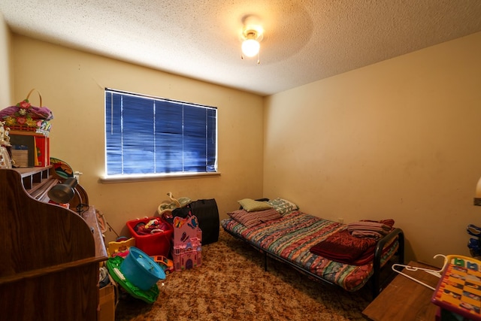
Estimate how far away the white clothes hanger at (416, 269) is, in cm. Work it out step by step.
Edges: (391, 268), (435, 288)
Real size: about 30.7 cm
Apparent size = sqrt((435 - 391)^2 + (288 - 268)^2) = 48 px
Focal length: about 200 px
Distance = focal length * real size / apparent size = 200 * 30.7 / 48 = 127.9 cm
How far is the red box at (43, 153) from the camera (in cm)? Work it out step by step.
Edges: (42, 135), (43, 166)
Real size: about 22.2 cm
Apparent size = sqrt((43 - 42)^2 + (166 - 135)^2) = 31 px
Distance = focal length * real size / apparent size = 200 * 22.2 / 31 = 143.2 cm
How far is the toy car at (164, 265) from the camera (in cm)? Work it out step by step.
Edges: (154, 255), (170, 272)
Real size: about 26.5 cm
Apparent size = sqrt((170 - 154)^2 + (272 - 255)^2) = 23 px
Distance = focal length * real size / apparent size = 200 * 26.5 / 23 = 230.4 cm
